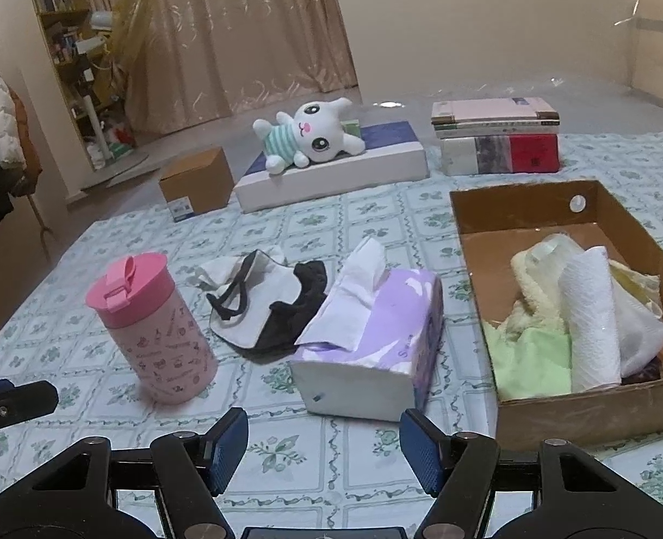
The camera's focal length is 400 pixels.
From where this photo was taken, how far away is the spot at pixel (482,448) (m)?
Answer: 0.085 metres
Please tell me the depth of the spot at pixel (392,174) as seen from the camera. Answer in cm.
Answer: 71.3 centimetres
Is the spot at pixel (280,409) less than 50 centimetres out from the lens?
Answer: Yes
